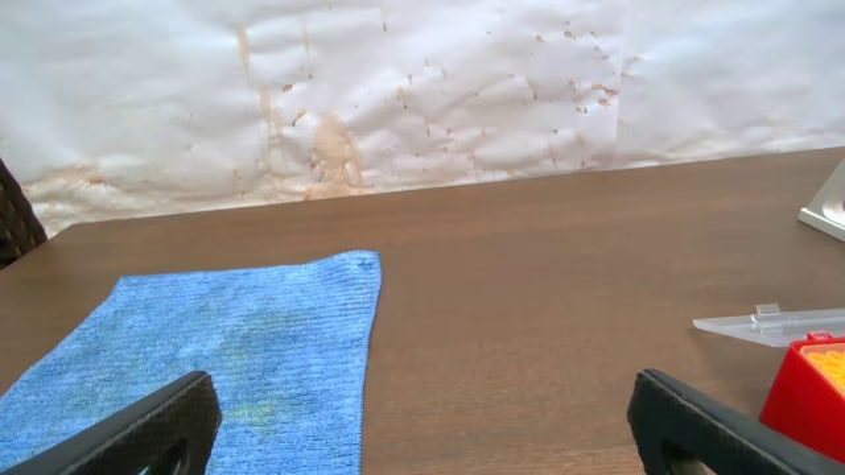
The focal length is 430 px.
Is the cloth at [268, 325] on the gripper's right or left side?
left

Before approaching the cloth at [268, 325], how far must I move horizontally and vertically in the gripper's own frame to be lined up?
left 14.4 cm, down 16.5 cm

